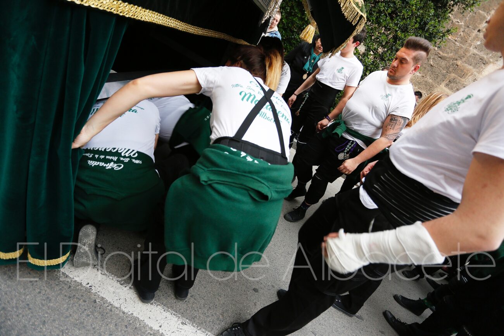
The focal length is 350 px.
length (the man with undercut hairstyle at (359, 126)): 173 cm
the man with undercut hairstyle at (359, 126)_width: 48 cm
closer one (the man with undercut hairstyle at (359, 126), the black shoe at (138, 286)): the black shoe
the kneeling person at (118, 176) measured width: 47 cm
